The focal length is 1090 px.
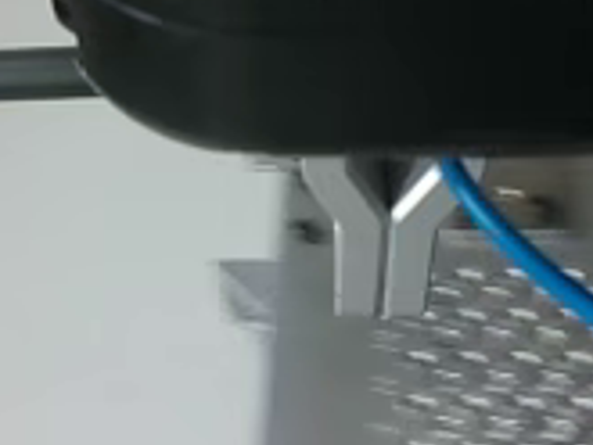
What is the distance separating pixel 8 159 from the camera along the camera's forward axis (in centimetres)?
140.5

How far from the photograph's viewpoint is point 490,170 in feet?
1.580

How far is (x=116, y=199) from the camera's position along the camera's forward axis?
130.8cm

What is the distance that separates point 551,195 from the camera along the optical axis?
1.542 feet

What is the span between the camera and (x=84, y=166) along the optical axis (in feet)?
4.473

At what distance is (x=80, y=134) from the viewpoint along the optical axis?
1.411m

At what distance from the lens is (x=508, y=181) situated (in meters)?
0.476

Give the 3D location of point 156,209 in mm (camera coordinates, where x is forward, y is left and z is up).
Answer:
(1283, 165, 15)

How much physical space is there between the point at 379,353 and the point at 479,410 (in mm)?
47

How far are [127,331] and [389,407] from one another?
79.0 cm

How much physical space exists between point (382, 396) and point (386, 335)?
0.028m

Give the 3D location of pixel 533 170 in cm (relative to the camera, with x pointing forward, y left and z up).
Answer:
(47.8, -10.4, 2.3)

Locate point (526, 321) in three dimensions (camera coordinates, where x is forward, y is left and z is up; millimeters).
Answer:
(435, -92, -40)

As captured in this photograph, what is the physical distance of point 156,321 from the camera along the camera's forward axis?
118.1 cm

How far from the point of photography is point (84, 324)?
1.195 metres

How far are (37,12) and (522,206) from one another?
1397mm
